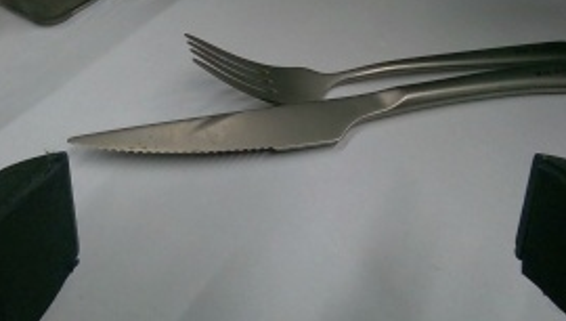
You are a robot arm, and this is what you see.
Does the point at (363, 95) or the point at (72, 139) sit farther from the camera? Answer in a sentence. The point at (363, 95) is farther.
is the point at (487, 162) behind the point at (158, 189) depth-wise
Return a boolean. True
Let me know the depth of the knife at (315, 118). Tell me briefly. 6.8 inches from the camera.
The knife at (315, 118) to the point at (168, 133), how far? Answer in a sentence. I get 2.2 inches.
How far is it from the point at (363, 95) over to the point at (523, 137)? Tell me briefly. 2.5 inches
